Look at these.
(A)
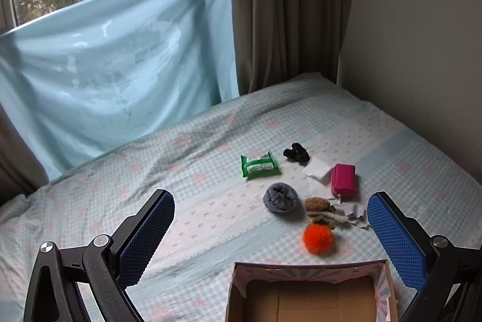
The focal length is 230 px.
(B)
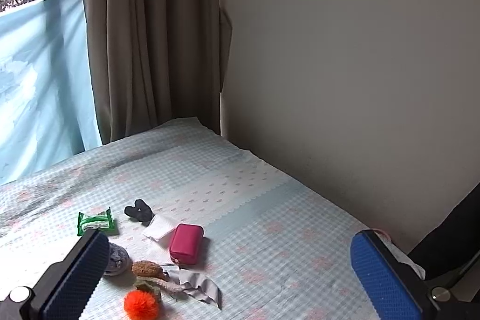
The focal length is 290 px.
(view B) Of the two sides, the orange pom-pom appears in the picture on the left.
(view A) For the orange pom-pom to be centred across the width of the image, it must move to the left.
